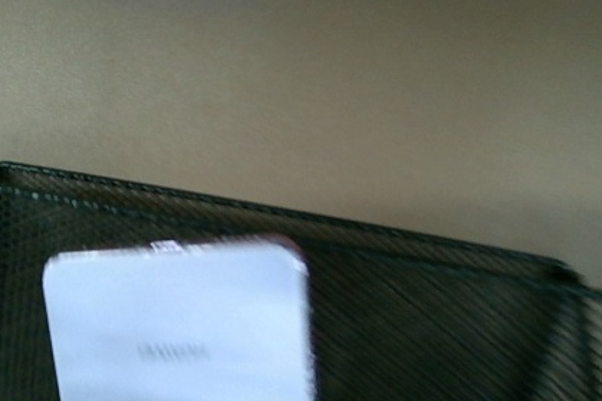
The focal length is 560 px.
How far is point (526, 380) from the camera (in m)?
0.233
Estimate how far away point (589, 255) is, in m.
0.225
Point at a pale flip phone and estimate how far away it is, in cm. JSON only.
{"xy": [178, 384], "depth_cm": 15.5}
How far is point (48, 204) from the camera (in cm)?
23.5
